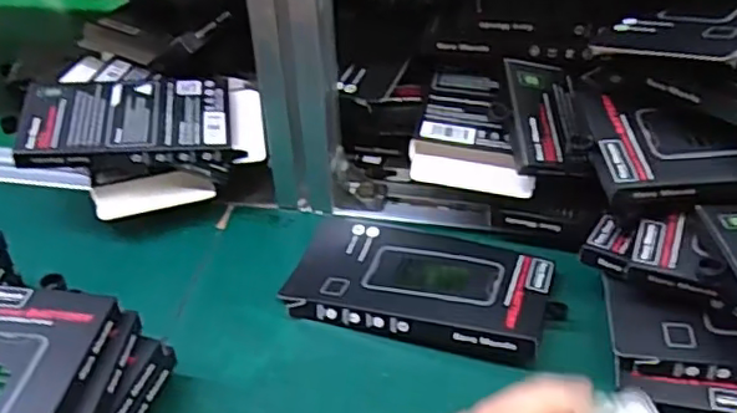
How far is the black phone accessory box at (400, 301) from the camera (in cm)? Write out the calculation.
Endpoints: (292, 271), (544, 326)
Physical size: about 15.2 cm
Apparent size = sqrt((544 - 292)^2 + (326 - 271)^2) = 258 px
Focal length: about 700 px
Depth = focal length * physical size / apparent size = 700 * 15.2 / 258 = 41.2 cm
